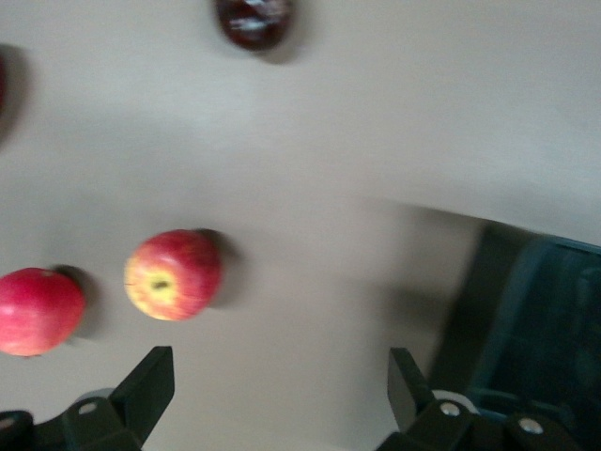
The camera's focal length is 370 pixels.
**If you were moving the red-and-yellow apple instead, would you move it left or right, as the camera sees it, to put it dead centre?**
Right.

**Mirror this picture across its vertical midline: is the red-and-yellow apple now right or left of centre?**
Right.

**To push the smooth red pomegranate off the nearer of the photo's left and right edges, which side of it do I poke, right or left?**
Right.

